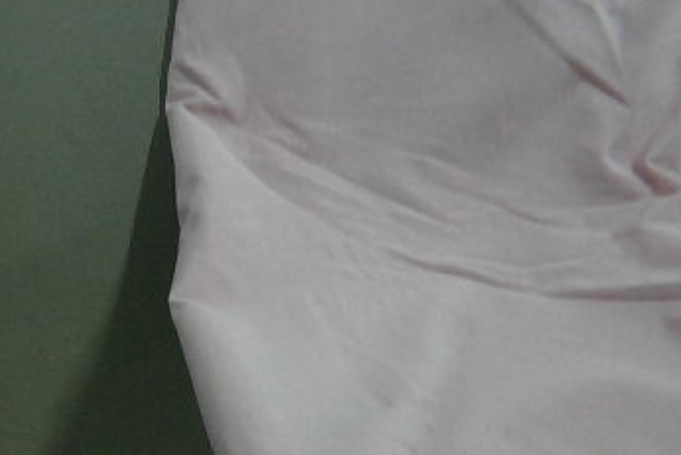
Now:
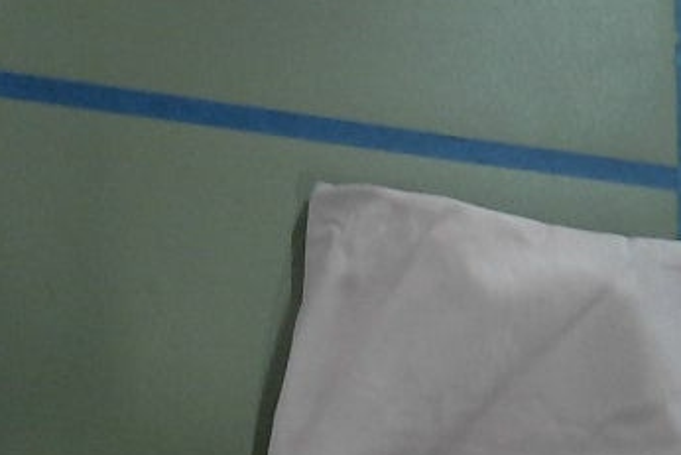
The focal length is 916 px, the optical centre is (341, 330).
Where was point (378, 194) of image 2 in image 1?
out of view
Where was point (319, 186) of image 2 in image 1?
out of view
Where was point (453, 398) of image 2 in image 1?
out of view
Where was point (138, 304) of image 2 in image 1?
out of view
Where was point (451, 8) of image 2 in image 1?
out of view
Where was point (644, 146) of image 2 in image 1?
out of view
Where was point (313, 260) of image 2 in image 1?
out of view
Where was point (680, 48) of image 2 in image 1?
out of view
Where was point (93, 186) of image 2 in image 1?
out of view
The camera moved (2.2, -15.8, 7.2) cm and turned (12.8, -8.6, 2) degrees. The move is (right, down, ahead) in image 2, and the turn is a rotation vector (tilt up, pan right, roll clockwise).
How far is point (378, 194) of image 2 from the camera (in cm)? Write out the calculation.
Same point in image 1: out of view, so can't triangulate
Depth ≈ 33.4 cm
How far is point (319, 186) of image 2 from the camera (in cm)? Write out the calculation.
Same point in image 1: out of view, so can't triangulate
Depth ≈ 33.2 cm
